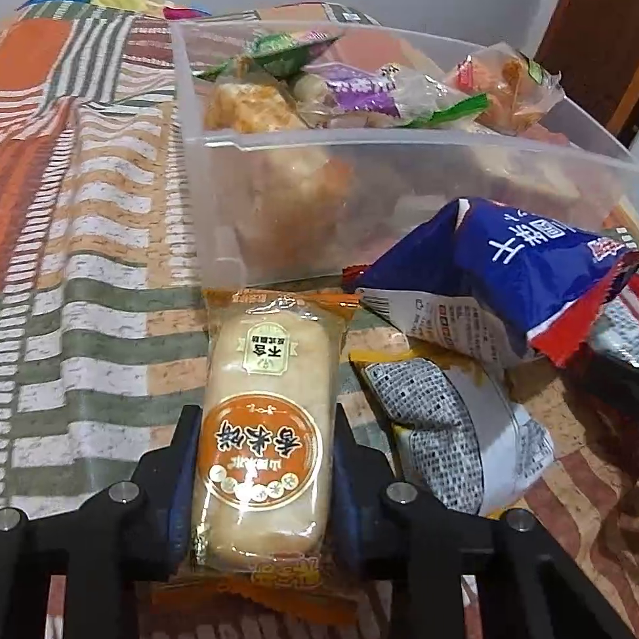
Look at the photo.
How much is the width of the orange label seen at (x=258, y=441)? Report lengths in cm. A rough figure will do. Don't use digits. Three centimetres
